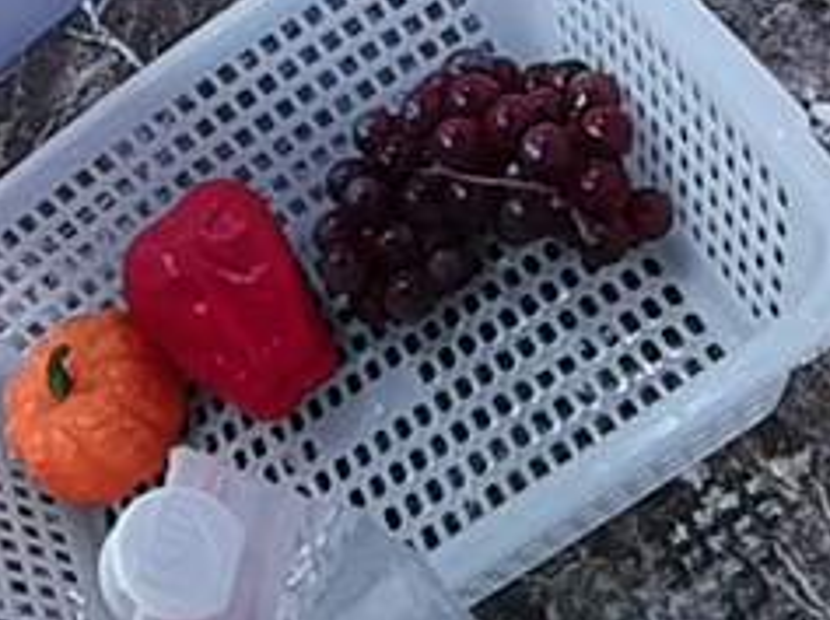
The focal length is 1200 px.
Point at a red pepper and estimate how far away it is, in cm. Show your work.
Location: (215, 285)
Edge pixels: (174, 360), (292, 255)
Span in pixels = sqrt((292 - 174)^2 + (360 - 255)^2) = 158 px
Physical span: about 6.1 cm
Depth = focal length * physical span / span in pixels = 1200 * 6.1 / 158 = 46.3 cm
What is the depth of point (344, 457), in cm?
46.5
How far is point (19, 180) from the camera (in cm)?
44.0
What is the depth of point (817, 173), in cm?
33.0
